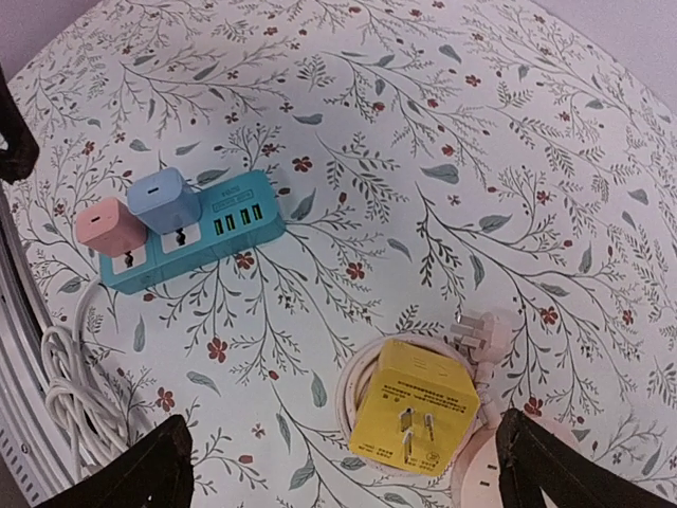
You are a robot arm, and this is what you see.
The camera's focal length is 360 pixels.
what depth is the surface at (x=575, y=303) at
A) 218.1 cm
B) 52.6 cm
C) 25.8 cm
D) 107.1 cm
C)
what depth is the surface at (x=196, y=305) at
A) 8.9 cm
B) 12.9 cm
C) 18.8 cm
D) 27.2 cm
D)
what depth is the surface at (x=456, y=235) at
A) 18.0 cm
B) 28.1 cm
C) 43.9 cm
B)
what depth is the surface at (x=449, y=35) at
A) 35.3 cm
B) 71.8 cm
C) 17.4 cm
A)
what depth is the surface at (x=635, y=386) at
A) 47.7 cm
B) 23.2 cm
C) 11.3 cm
B)
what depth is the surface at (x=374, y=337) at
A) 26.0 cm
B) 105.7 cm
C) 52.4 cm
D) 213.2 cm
A)
